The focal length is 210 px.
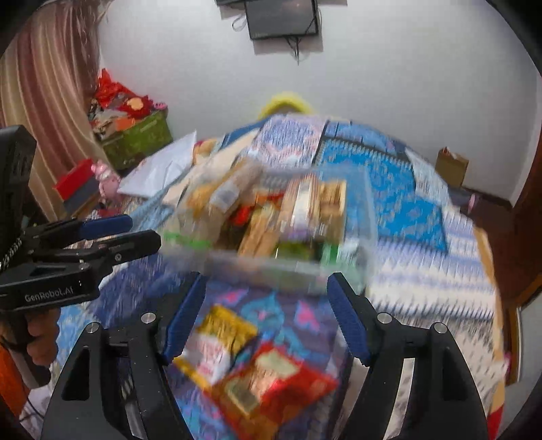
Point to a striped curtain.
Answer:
(44, 94)

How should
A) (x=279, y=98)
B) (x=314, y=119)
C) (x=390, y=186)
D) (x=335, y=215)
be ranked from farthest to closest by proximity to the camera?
(x=279, y=98), (x=314, y=119), (x=390, y=186), (x=335, y=215)

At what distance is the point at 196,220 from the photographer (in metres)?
0.225

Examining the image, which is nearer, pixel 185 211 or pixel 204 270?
pixel 204 270

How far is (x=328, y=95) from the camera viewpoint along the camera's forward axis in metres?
1.045

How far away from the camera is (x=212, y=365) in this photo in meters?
0.162

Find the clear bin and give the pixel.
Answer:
(271, 264)

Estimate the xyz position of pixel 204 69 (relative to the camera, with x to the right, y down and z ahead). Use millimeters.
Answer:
(-413, -1057, 1097)

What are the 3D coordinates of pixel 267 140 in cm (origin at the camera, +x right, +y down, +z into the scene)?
(0.7, -19.5, 46.3)

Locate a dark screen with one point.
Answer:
(283,18)

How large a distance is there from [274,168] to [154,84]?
157.5cm

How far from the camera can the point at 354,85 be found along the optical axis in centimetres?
94.3

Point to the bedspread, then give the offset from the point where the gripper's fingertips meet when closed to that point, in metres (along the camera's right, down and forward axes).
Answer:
(423, 210), offset (0.263, -0.060, 0.147)

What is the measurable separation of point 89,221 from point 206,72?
56.40 inches

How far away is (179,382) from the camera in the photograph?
157mm

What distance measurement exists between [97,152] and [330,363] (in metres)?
1.875

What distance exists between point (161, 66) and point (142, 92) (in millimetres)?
326

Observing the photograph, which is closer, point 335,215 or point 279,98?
point 335,215

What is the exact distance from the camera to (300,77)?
101.2cm

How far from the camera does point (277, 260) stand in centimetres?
19.0

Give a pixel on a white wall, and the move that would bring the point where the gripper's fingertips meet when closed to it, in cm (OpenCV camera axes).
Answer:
(389, 84), offset (72.0, -84.6, 71.9)

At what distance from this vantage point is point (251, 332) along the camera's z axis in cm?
18.6
